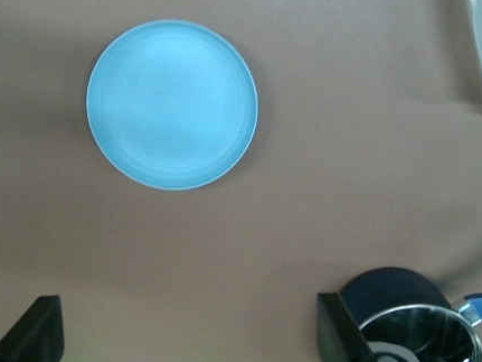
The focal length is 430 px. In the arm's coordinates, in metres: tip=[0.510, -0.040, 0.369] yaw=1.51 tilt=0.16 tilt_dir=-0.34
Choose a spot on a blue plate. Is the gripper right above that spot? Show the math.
Blue plate: pixel (173, 105)
Spot straight below the gripper: (220, 109)
Offset right in the image ~ -0.056 m
Offset up in the image ~ 0.005 m
Image right, in the arm's axes = (cos(yaw), sin(yaw)) = (cos(1.51), sin(1.51)) = (0.061, 0.998)
Image up, in the arm's axes = (-sin(yaw), cos(yaw)) = (-0.998, 0.061)
Move = offset right * image right + offset up * image up = -0.056 * (0.061, 0.998) + 0.005 * (-0.998, 0.061) = (-0.008, -0.056) m
Target = tip + move = (0.510, -0.040) + (-0.008, -0.056) = (0.502, -0.096) m
Length of the move = sqrt((-0.008)**2 + (-0.056)**2) = 0.057 m
Lined up (within 0.02 m)? 0.057 >= 0.02, so no
